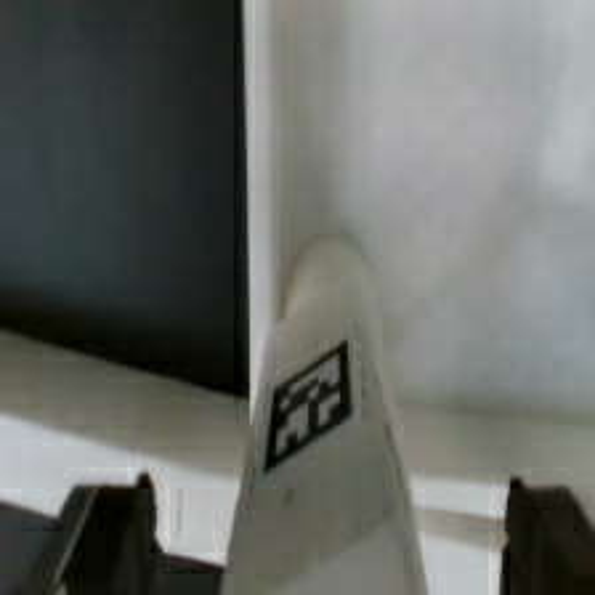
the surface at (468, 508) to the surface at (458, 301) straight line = 1.6 in
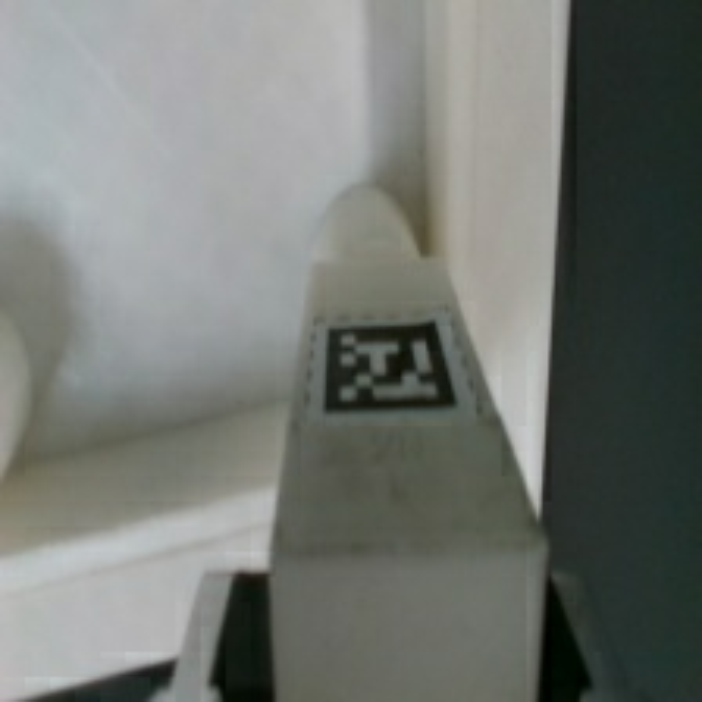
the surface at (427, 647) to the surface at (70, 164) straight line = 4.8 in
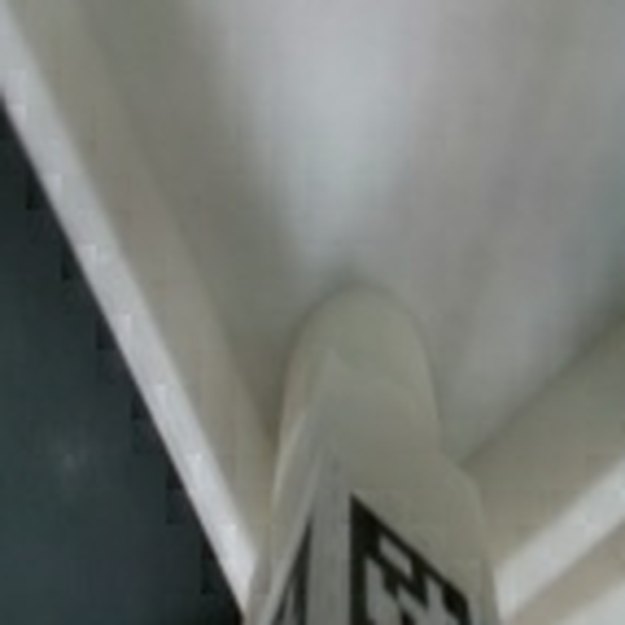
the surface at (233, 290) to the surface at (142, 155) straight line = 0.9 in
